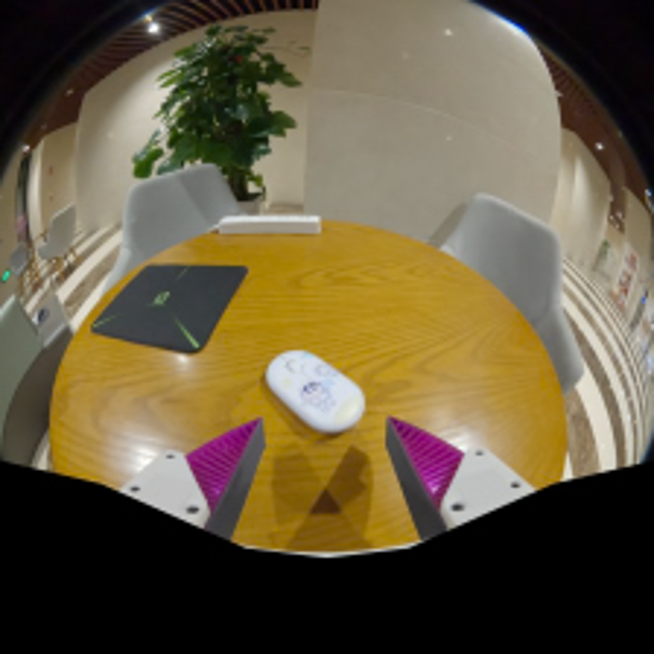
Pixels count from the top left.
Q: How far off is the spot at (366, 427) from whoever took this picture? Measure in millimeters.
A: It's about 222 millimeters away.
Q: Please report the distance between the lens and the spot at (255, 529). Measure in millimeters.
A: Close to 143 millimeters.
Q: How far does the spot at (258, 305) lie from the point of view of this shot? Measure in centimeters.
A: About 34.5 centimeters.
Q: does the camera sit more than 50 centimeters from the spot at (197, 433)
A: No.
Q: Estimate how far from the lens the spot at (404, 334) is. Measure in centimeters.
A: 31.9 centimeters from the camera.
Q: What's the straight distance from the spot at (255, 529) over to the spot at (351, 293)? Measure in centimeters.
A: It's about 32.7 centimeters.
